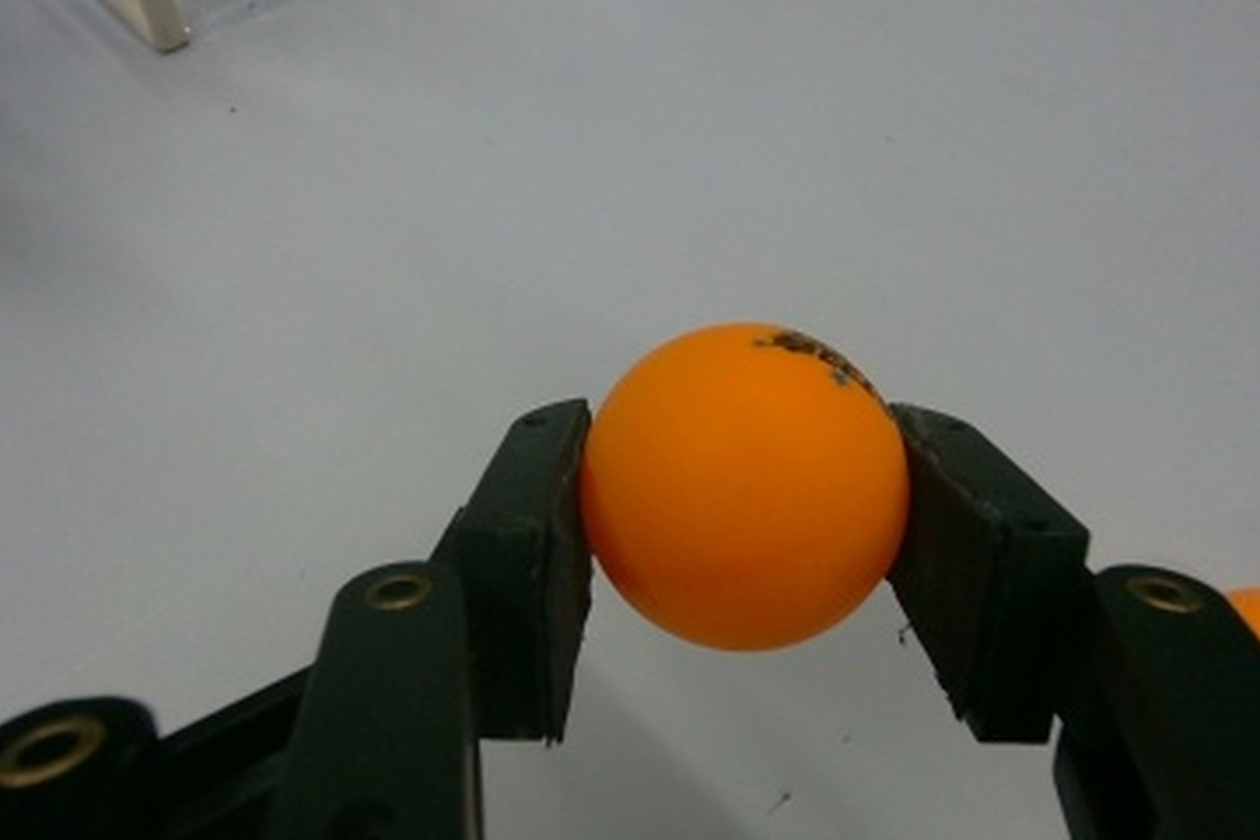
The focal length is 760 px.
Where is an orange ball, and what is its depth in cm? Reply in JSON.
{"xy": [743, 463], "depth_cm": 6.7}
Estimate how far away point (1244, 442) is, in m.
0.21
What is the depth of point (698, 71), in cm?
26.7
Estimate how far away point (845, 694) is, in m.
0.17
